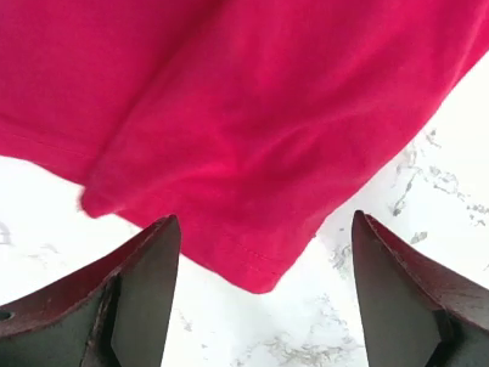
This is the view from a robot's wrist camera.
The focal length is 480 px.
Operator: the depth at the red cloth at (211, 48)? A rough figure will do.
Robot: Roughly 19 cm
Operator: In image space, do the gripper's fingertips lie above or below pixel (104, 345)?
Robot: Above
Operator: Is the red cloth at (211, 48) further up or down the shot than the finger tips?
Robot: Up
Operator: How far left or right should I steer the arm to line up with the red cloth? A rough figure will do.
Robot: 2 cm left
